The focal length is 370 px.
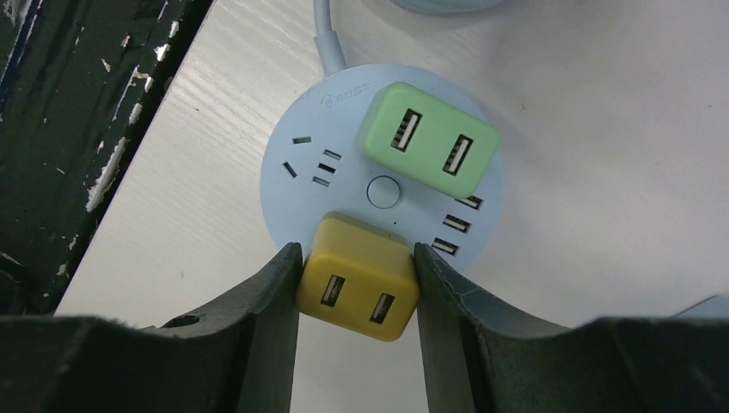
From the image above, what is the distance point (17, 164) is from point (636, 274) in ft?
1.105

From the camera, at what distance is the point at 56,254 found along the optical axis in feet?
0.676

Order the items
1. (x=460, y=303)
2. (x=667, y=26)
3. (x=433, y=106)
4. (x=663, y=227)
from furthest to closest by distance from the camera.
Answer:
(x=663, y=227)
(x=667, y=26)
(x=433, y=106)
(x=460, y=303)

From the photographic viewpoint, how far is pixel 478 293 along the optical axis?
9.2 centimetres

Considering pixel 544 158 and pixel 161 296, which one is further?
pixel 161 296

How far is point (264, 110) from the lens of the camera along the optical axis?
0.607 feet

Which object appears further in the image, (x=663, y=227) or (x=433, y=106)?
(x=663, y=227)

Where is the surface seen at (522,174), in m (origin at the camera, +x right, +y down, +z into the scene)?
(0.082, -0.017, 0.190)

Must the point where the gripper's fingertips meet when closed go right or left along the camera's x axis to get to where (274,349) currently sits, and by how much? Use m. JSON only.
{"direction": "left", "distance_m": 0.021}

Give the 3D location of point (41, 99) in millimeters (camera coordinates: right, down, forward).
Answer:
(-161, -54, 184)

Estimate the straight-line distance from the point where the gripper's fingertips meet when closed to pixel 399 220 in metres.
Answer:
0.026

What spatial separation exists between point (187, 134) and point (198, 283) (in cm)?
8.3

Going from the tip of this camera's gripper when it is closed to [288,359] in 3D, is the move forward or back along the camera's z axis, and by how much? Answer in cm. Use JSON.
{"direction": "back", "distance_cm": 3.8}

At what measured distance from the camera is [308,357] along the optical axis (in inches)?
8.66

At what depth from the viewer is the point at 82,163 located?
0.193 metres

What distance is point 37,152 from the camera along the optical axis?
0.627ft

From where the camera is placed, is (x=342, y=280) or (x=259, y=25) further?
(x=259, y=25)

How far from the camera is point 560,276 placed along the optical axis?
0.669ft

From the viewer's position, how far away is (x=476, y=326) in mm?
68

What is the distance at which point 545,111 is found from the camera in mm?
182

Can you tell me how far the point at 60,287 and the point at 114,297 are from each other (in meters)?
0.031

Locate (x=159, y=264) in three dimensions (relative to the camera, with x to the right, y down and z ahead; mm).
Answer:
(-114, 32, 207)

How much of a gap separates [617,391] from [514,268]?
0.590 feet

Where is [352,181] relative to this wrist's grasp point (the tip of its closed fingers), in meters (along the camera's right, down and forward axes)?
(-0.003, -0.028, 0.010)

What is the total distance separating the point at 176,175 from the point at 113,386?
0.174 meters

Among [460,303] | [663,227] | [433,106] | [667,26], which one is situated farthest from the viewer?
[663,227]

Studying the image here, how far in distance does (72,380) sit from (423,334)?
102mm
